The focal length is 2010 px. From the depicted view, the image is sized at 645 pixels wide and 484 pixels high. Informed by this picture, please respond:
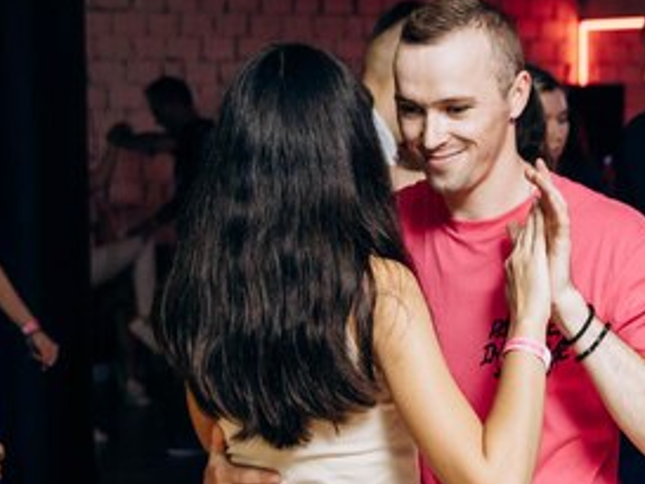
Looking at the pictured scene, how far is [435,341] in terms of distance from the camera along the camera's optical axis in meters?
2.15

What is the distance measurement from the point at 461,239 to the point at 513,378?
34 centimetres

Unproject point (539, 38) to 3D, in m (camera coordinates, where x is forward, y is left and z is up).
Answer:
(12.88, -1.40, 1.31)

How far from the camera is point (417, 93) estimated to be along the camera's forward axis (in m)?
2.31

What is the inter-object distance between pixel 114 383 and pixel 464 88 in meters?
8.45

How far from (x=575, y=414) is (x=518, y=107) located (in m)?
0.37

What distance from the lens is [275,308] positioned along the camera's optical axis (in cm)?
215

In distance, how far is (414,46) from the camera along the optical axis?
2314 millimetres

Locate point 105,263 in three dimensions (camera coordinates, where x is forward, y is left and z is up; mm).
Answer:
(10177, 1088, -108)

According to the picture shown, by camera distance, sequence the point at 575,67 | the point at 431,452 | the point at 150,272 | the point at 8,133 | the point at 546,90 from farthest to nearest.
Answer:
the point at 575,67, the point at 150,272, the point at 8,133, the point at 546,90, the point at 431,452

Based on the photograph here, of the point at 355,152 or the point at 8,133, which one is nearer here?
the point at 355,152

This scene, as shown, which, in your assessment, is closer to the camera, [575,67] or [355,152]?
[355,152]

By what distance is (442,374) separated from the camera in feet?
6.98

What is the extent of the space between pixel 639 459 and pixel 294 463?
7.17 ft

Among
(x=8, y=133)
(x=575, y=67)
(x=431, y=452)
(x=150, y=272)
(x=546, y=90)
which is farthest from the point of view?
(x=575, y=67)

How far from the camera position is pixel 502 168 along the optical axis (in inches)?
94.2

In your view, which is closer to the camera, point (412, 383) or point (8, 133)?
point (412, 383)

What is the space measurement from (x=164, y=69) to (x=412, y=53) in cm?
920

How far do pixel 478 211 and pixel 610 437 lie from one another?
318mm

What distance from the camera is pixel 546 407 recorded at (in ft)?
7.76

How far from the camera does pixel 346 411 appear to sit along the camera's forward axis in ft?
7.12

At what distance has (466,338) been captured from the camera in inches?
94.6

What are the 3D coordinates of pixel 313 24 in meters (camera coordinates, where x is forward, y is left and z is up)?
(12.06, 0.05, 1.30)
